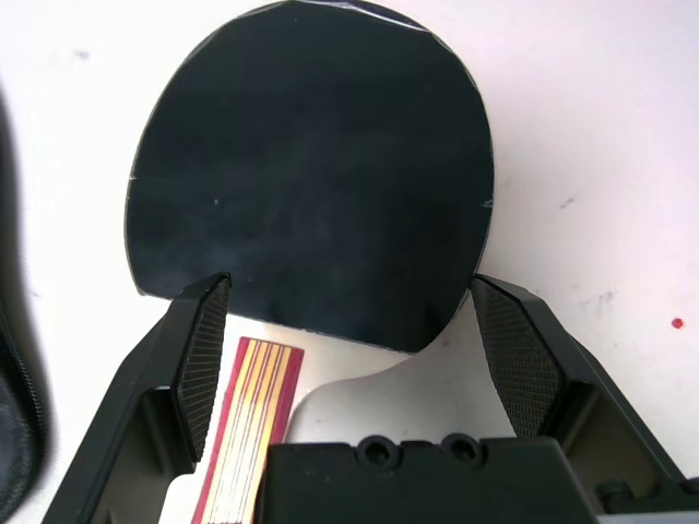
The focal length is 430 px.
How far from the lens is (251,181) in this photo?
0.556ft

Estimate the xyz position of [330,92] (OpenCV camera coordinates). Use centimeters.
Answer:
(-0.5, -6.9, 17.4)

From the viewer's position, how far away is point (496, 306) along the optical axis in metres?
0.118

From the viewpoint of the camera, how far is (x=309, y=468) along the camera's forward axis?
0.061 m

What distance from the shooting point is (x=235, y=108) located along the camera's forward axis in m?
0.176

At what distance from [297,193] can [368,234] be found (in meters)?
0.032

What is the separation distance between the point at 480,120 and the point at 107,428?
0.530 ft

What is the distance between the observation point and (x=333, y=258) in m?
0.163

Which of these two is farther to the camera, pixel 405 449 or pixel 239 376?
pixel 239 376

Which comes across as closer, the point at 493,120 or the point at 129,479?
the point at 129,479

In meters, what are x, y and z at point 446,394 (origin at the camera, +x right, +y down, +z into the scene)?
(0.041, 0.053, 0.170)

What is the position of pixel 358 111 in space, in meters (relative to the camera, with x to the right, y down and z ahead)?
(0.006, -0.060, 0.173)

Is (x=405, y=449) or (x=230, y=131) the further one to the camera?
(x=230, y=131)

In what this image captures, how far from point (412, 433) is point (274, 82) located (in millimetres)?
152

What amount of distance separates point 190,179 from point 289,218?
4.5 cm

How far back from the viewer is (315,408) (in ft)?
0.563

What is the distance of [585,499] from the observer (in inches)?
2.30

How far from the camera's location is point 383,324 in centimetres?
16.1

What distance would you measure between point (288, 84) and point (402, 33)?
5.2 cm

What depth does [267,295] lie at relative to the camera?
0.529 ft

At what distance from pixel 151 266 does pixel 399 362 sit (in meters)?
0.104
